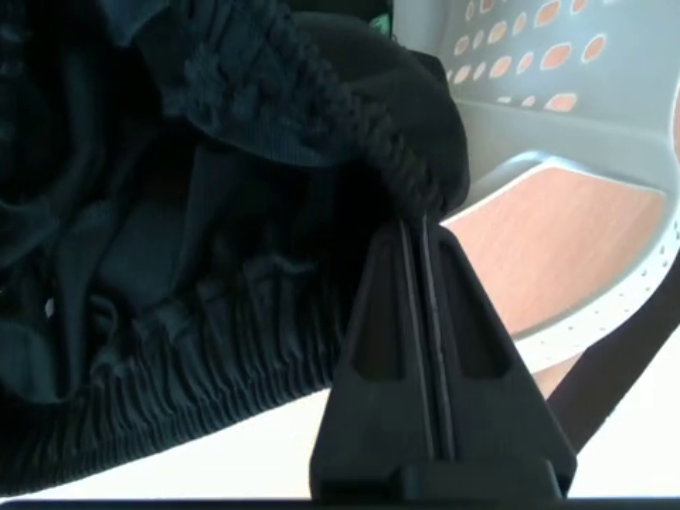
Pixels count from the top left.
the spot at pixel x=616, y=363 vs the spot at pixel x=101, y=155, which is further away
The spot at pixel x=616, y=363 lies farther out.
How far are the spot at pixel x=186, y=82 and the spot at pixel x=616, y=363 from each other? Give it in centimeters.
My estimate is 59.0 cm.
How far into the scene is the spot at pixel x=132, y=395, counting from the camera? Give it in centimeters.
Somewhere near 16.3 cm.
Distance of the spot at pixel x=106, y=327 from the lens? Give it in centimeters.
Roughly 16.6 cm.
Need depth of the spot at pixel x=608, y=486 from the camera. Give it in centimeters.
It's 47.0 cm away.
